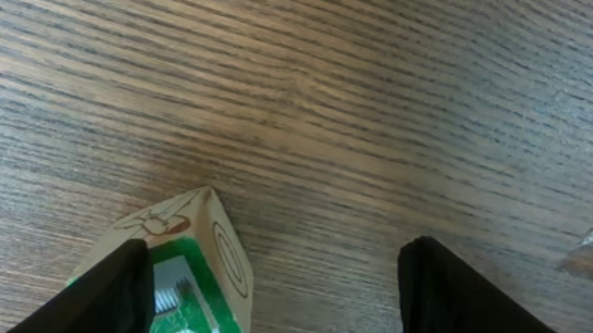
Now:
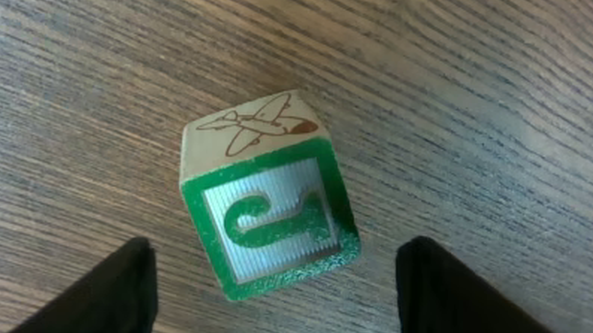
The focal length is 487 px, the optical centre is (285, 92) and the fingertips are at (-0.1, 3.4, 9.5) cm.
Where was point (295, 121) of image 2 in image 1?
[178, 220]
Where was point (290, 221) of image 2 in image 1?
[171, 318]
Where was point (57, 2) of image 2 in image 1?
out of view
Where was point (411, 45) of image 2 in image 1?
[310, 125]
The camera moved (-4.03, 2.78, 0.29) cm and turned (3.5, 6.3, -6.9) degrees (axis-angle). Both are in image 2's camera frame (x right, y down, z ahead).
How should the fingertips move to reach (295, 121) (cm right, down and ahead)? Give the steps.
In image 1: (178, 220)
Lens distortion: small
Without the rotation = (178, 220) rotated by (-3.5, -6.3, 6.9) degrees = (100, 239)
Parallax in x = 100 - 295 = -195 px
Pixels from centre = 100 - 285 = -185 px
Depth = (focal length × move right - pixels from centre × move ahead) / parallax = (487 × (-4.03) - (-185) × 0.29) / (-195) = (-1962.61 - (-53.65)) / (-195) = -1908.96 / (-195) = 9.8 cm
Right of the camera = (x - centre x) × depth / focal length = (295 - 285) × 9.8 / 487 = 0.2 cm
Down from the camera = (y - centre y) × depth / focal length = (121 - 92) × 9.8 / 487 = 0.6 cm
From the fingertips = (right, down, depth) - fingertips = (0.2, 0.6, 9.8) - (-0.1, 3.4, 9.5) = (0.3, -2.8, 0.3) cm
Between the fingers? no
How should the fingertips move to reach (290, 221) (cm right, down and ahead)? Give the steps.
In image 1: (171, 318)
Lens distortion: small
Without the rotation = (171, 318) rotated by (-3.5, -6.3, 6.9) degrees = (78, 344)
Parallax in x = 78 - 290 = -212 px
Pixels from centre = 78 - 285 = -207 px
Depth = (focal length × move right - pixels from centre × move ahead) / parallax = (487 × (-4.03) - (-207) × 0.29) / (-212) = (-1962.61 - (-60.03)) / (-212) = -1902.58 / (-212) = 9.0 cm
Right of the camera = (x - centre x) × depth / focal length = (290 - 285) × 9.0 / 487 = 0.1 cm
Down from the camera = (y - centre y) × depth / focal length = (221 - 92) × 9.0 / 487 = 2.4 cm
From the fingertips = (right, down, depth) - fingertips = (0.1, 2.4, 9.0) - (-0.1, 3.4, 9.5) = (0.2, -1.0, -0.5) cm
Between the fingers? maybe
